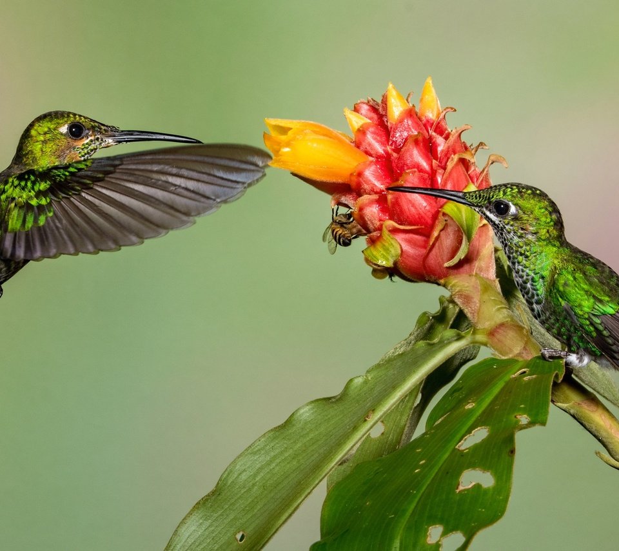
* **approx. length of the tropical flower (inches):** 2.3
* **estimated depth of the tropical flower (inches):** 9.0
